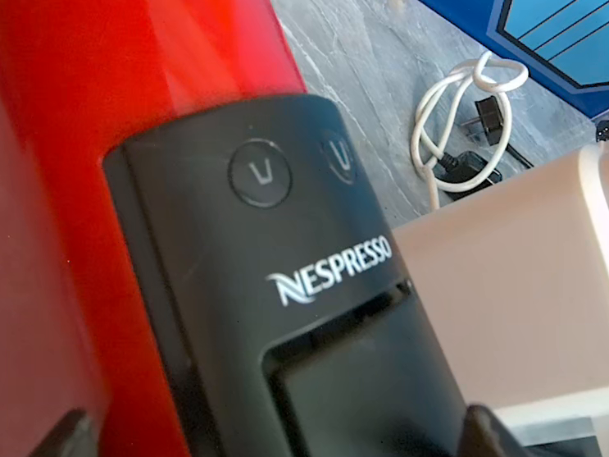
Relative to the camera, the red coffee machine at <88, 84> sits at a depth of 0.096m.
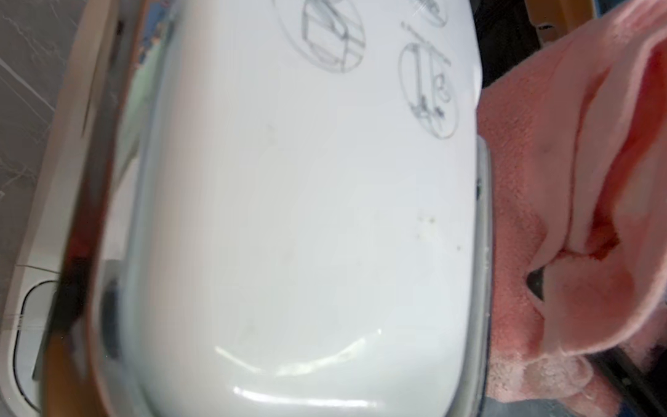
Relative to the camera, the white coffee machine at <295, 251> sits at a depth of 0.072m.
